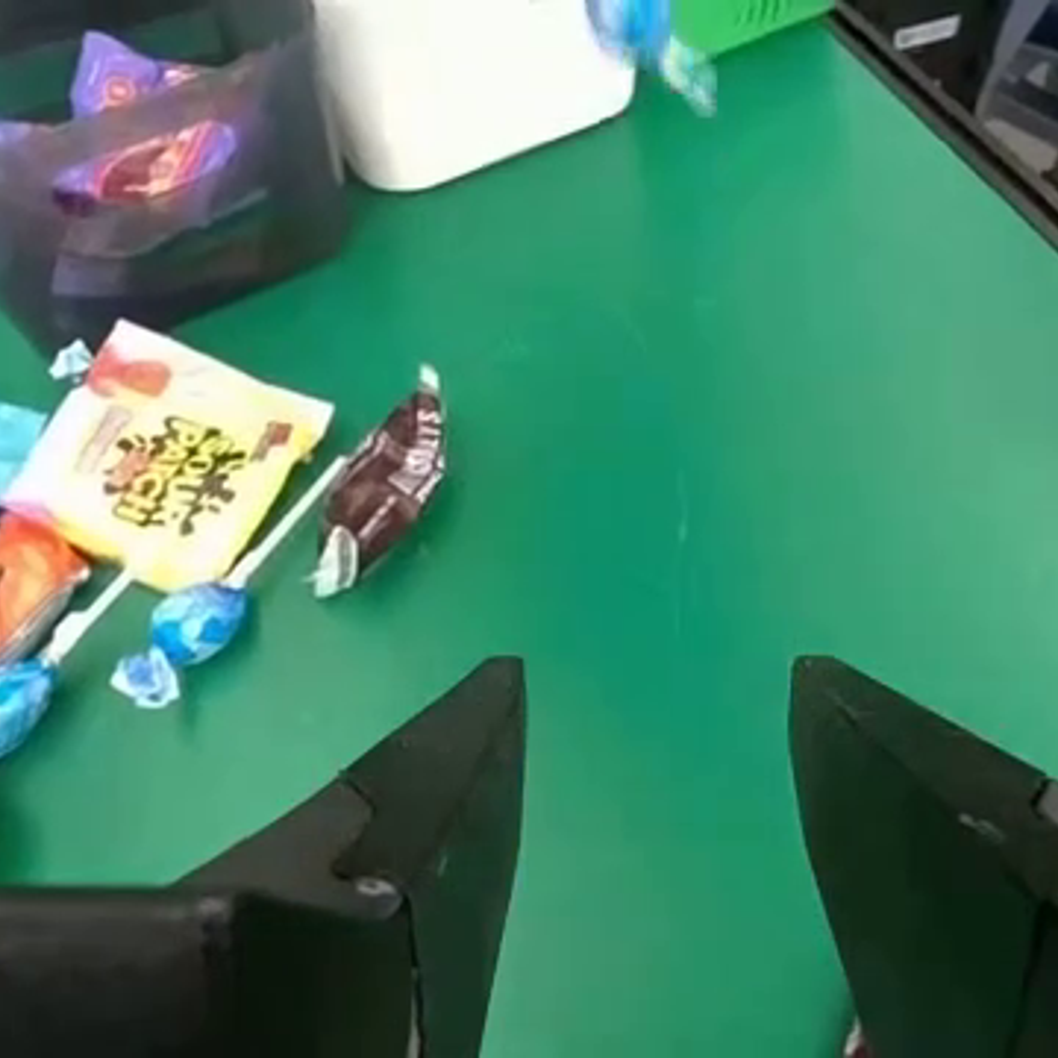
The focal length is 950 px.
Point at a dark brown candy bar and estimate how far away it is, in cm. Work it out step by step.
Pixel: (395, 471)
Opposite edges: (316, 591), (439, 407)
Size in pixels = sqrt((439 - 316)^2 + (591 - 407)^2) = 221 px
True size: about 6.4 cm
Distance = focal length * true size / size in pixels = 950 * 6.4 / 221 = 27.5 cm
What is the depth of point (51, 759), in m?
0.24
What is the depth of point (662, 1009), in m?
0.20
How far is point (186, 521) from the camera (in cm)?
27.3
